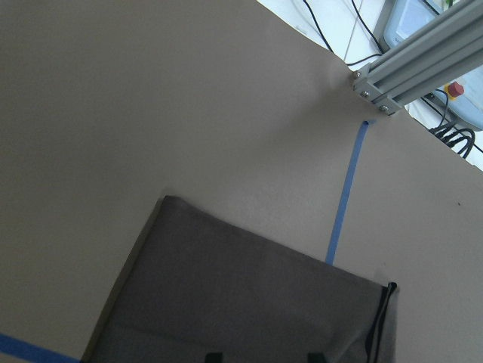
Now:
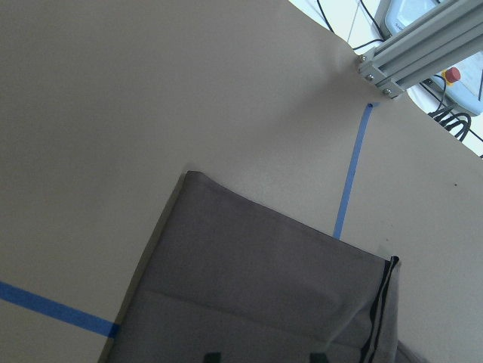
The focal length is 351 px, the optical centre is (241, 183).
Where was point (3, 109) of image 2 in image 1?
out of view
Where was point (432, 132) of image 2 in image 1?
[433, 149]
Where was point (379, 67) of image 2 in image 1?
[374, 84]
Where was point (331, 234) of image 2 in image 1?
[323, 259]
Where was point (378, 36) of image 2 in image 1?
[377, 51]
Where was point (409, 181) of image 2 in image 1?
[408, 201]
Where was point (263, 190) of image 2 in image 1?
[248, 214]
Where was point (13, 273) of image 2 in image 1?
out of view
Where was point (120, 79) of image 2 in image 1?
[96, 101]
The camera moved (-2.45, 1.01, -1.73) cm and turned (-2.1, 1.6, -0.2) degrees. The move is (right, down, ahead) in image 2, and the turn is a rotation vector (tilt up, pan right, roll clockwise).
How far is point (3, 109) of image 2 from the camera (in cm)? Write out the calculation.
Same point in image 1: out of view, so can't triangulate
Estimated depth ≈ 26.1 cm
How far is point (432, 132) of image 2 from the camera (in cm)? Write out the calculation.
Same point in image 1: (433, 149)
Lens distortion: small
Without the rotation = (433, 149) rotated by (2.1, -1.6, 0.2) degrees = (421, 137)
Shift in x = 421 - 432 = -11 px
Pixels from centre = 421 - 241 = 180 px
Depth = (focal length * move right - pixels from centre * move ahead) / shift = (351 * (-2.45) - 180 * (-1.73)) / (-11) = (-859.95 - (-311.4)) / (-11) = -548.55 / (-11) = 49.9 cm
